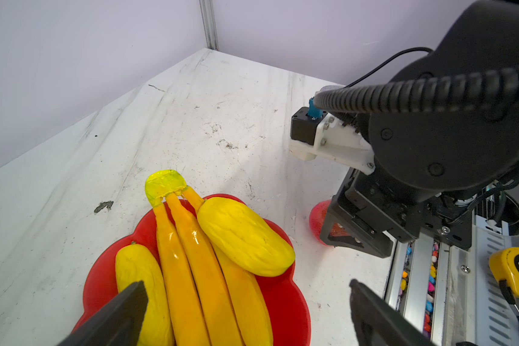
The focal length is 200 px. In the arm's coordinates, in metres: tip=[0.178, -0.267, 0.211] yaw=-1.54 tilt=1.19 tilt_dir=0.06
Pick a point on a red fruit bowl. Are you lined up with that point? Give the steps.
Red fruit bowl: at (287, 306)
Going straight down, the gripper lands at: (255, 335)
Gap right in the image ≈ 0.034 m
Gap up in the image ≈ 0.025 m
Image right, in the arm's axes = (cos(yaw), sin(yaw)) = (cos(-1.54), sin(-1.54)) = (0.031, -1.000)
Image up, in the arm's axes = (-sin(yaw), cos(yaw)) = (1.000, 0.031)
Move = gap right × image right + gap up × image up = 0.034 × (0.031, -1.000) + 0.025 × (1.000, 0.031) = (0.026, -0.033) m
New position = tip + move = (0.178, -0.267) + (0.026, -0.033) = (0.204, -0.300) m
Length of the move = √(0.026² + (-0.033)²) = 0.042 m
Lined up (within 0.02 m)? 0.042 ≥ 0.02, so no
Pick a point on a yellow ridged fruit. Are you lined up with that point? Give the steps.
Yellow ridged fruit: at (236, 230)
Going straight down, the gripper lands at: (255, 335)
Gap right in the image ≈ -0.018 m
Gap up in the image ≈ 0.088 m
Image right, in the arm's axes = (cos(yaw), sin(yaw)) = (cos(-1.54), sin(-1.54)) = (0.031, -1.000)
Image up, in the arm's axes = (-sin(yaw), cos(yaw)) = (1.000, 0.031)
Move = gap right × image right + gap up × image up = -0.018 × (0.031, -1.000) + 0.088 × (1.000, 0.031) = (0.087, 0.021) m
New position = tip + move = (0.178, -0.267) + (0.087, 0.021) = (0.265, -0.246) m
Length of the move = √(0.087² + 0.021²) = 0.089 m
Lined up (within 0.02 m)? 0.089 ≥ 0.02, so no
